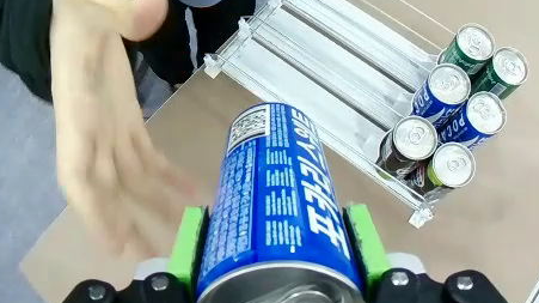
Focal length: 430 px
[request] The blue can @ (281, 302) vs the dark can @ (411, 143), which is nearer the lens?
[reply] the blue can
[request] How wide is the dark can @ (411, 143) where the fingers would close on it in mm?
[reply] 49 millimeters
